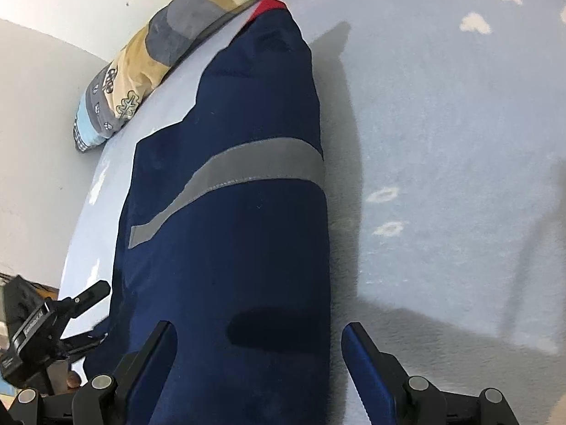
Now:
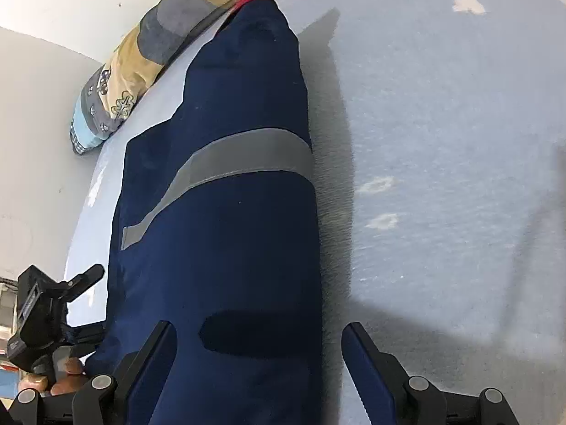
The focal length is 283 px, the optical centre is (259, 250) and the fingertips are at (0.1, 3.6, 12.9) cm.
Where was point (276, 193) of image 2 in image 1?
[292, 200]
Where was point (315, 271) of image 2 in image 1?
[324, 275]
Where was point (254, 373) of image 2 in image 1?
[261, 369]
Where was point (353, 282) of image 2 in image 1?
[359, 284]
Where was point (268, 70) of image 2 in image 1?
[284, 82]
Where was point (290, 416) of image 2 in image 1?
[298, 409]
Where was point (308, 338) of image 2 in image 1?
[315, 337]
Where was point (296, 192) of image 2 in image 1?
[309, 199]
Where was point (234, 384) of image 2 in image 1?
[242, 379]
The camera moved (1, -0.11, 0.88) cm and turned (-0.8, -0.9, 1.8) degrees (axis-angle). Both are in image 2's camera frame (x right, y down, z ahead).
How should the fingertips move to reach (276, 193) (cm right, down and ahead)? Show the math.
In image 1: (292, 200)
Lens distortion: small
Without the rotation = (292, 200) rotated by (0.8, 0.9, -1.8) degrees = (295, 195)
Parallax in x = 295 - 276 = 19 px
Pixels from centre = 295 - 259 = 36 px
Depth = (focal length * move right - pixels from centre * move ahead) / parallax = (283 * 1 - 36 * 0.88) / 19 = (283 - 31.68) / 19 = 251.32 / 19 = 13.2 cm
Right of the camera = (x - centre x) * depth / focal length = (276 - 259) * 13.2 / 283 = 0.8 cm
Down from the camera = (y - centre y) * depth / focal length = (193 - 250) * 13.2 / 283 = -2.7 cm
From the fingertips = (right, down, depth) - fingertips = (0.8, -2.7, 13.2) - (0.1, 3.6, 12.9) = (0.7, -6.3, 0.3) cm
Would the fingertips close on that exact spot? no
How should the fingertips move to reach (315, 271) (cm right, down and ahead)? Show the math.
In image 1: (324, 275)
Lens distortion: too large to triangulate
Depth by eye: about 13.2 cm
Right of the camera = (x - centre x) * depth / focal length = (315 - 259) * 13.2 / 283 = 2.6 cm
Down from the camera = (y - centre y) * depth / focal length = (271 - 250) * 13.2 / 283 = 1.0 cm
From the fingertips = (right, down, depth) - fingertips = (2.6, 1.0, 13.2) - (0.1, 3.6, 12.9) = (2.5, -2.6, 0.3) cm
Would the fingertips close on that exact spot? no
